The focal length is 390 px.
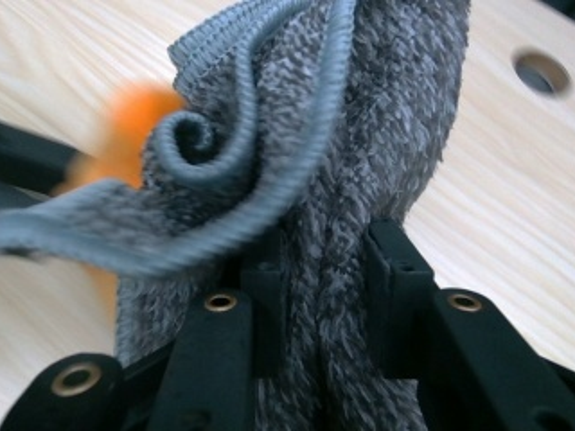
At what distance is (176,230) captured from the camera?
3.38 inches

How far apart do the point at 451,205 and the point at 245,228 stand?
200 mm

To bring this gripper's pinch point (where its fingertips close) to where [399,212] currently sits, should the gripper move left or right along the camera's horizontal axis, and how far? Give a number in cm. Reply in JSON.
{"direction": "right", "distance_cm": 2.1}

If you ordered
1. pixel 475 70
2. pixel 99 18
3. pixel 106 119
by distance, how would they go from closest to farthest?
1. pixel 106 119
2. pixel 99 18
3. pixel 475 70

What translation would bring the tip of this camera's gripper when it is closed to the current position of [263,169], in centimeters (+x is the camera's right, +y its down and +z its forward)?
(-1.3, -1.9, -2.4)

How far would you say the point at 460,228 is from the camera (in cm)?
24.3

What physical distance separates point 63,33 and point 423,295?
0.930 ft

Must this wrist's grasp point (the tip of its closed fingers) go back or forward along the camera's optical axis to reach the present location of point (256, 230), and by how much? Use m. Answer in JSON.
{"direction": "back", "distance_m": 0.027}

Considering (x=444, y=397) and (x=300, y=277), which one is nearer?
(x=444, y=397)

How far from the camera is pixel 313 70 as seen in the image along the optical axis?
3.58 inches

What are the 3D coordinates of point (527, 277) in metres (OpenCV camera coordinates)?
(0.146, 0.038, 0.237)

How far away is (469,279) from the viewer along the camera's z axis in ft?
0.754

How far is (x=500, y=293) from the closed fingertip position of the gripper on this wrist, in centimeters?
17.0

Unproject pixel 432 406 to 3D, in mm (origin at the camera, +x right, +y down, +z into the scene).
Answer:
(26, 35, 71)

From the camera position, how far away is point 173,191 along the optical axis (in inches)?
3.42

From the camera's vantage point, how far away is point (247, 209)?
86mm

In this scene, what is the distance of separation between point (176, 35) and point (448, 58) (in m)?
0.223

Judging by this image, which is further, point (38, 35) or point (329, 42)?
point (38, 35)

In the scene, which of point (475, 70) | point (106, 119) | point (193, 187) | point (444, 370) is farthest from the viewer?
point (475, 70)

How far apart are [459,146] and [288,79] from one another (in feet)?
0.705

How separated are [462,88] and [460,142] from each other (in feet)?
0.166

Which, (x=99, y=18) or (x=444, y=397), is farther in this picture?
(x=99, y=18)

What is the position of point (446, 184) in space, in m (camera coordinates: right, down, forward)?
(0.104, -0.021, 0.255)

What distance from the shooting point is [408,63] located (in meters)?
0.097

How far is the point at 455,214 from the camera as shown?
0.246 metres

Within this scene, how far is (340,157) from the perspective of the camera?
9.5cm

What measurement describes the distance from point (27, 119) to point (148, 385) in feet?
0.724
